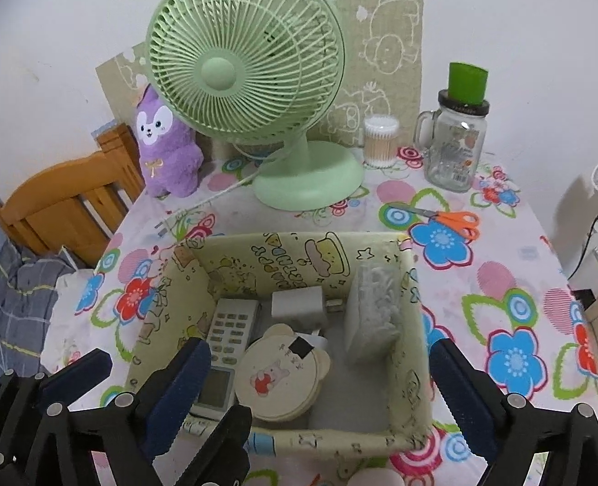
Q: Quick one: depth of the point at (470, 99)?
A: Around 0.270 metres
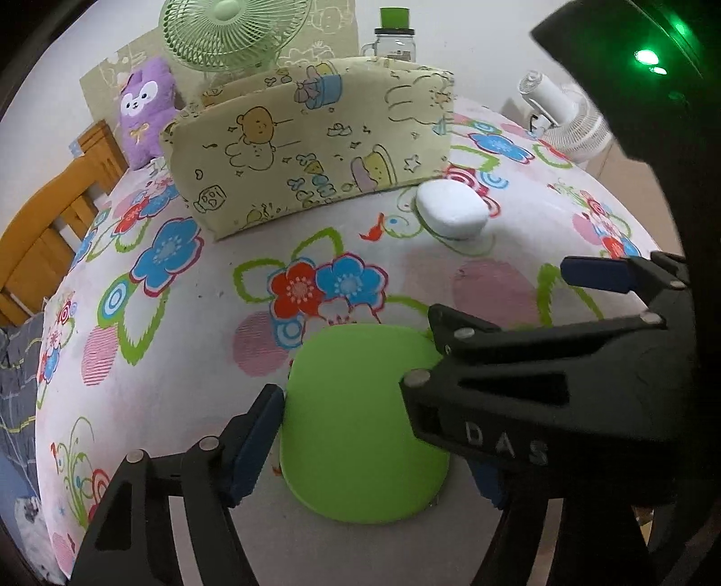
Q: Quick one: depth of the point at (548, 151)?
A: Around 0.268 metres
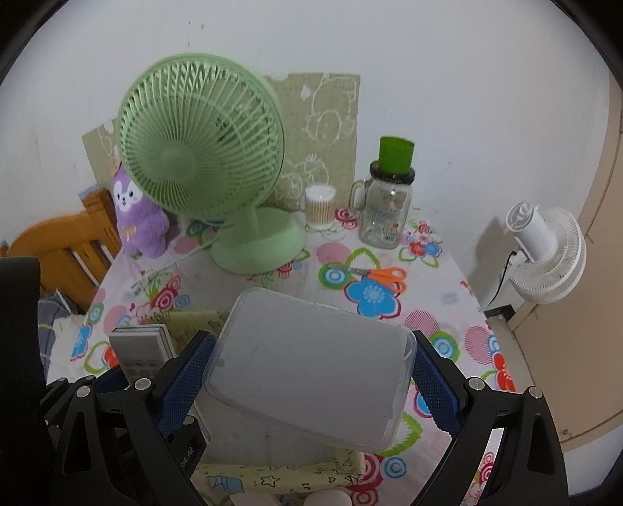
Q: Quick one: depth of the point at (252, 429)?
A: Around 0.210 metres
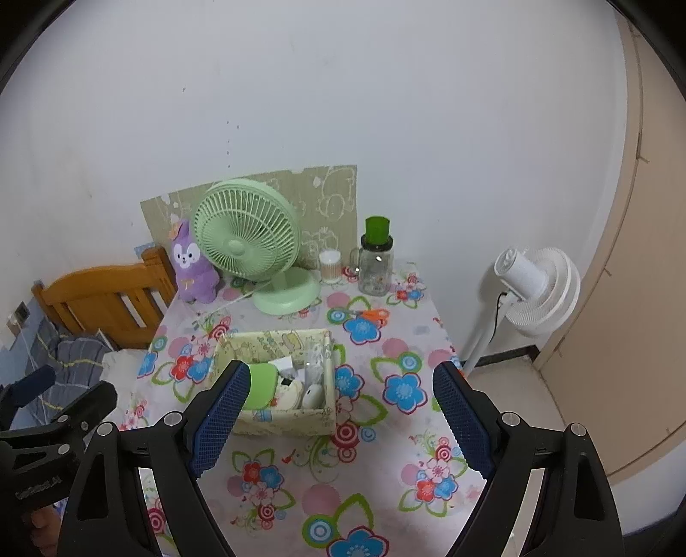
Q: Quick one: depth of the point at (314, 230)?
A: Around 0.681 metres
